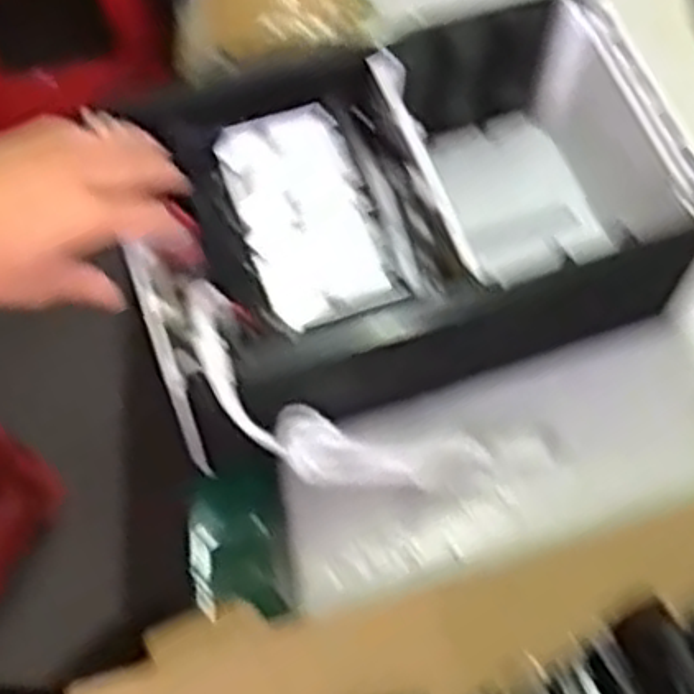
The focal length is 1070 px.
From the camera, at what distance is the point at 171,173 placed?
0.649 m

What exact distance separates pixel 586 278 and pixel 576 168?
0.186 metres

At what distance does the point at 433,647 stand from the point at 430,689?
2.4 cm

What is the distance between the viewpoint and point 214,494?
71.1cm

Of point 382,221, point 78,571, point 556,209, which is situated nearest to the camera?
point 382,221

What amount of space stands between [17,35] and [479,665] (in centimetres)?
119.2

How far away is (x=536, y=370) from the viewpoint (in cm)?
73.9

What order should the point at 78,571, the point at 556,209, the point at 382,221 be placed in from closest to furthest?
1. the point at 382,221
2. the point at 556,209
3. the point at 78,571

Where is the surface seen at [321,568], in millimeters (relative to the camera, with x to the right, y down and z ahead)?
(-16, 136, 669)

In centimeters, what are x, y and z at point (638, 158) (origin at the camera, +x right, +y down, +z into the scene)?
(21.4, -13.8, 77.8)

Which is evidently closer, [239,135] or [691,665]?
[691,665]

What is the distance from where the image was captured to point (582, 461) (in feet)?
2.345

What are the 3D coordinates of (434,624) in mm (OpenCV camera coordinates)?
(53, 167, 655)

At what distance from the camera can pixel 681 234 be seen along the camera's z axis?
639mm

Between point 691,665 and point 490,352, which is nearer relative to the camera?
point 691,665

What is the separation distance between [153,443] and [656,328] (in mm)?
1320

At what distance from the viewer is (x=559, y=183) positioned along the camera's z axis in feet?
2.667

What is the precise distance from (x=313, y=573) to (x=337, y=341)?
15.3 cm

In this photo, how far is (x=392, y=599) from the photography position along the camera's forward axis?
2.173 feet

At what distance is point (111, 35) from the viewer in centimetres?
153.3

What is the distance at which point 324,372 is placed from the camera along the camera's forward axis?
608mm

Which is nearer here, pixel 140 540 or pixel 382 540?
pixel 382 540

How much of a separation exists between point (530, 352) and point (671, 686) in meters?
0.235
